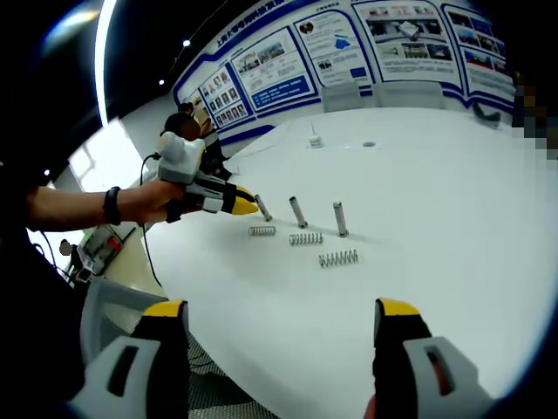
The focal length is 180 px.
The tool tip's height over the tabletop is 3.3 in.
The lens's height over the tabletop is 8.0 in.
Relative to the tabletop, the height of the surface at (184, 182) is 6.0 in.
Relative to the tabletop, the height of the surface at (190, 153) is 7.2 in.
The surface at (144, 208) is 6.2 in above the tabletop.
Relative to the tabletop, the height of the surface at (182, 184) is 5.9 in.
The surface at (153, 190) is 6.7 in above the tabletop.
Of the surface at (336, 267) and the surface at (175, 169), the surface at (175, 169) is higher.
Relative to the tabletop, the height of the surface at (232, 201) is 3.2 in.
